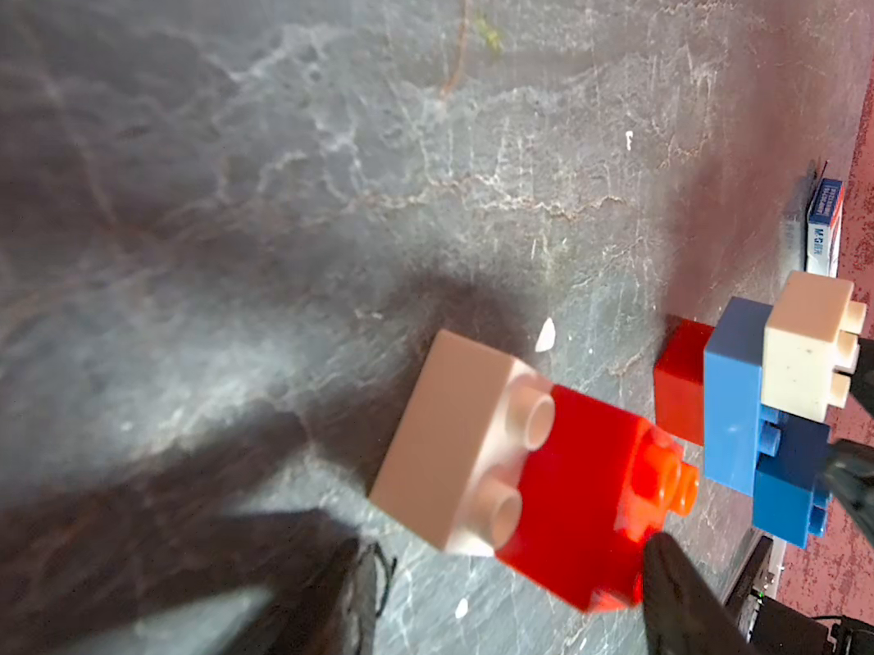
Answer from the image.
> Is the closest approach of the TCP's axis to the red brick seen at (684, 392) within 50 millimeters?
no
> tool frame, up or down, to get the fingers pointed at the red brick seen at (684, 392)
down
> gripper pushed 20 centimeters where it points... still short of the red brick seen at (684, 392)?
no
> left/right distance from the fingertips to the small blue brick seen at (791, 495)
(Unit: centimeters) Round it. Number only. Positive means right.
10
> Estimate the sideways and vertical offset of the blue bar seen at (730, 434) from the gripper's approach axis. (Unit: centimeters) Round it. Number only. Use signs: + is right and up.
8, -6
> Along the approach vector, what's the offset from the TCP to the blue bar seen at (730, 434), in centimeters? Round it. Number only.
9
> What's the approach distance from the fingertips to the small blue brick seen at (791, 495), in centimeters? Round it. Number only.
8
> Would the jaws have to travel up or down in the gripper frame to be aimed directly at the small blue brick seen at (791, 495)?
down
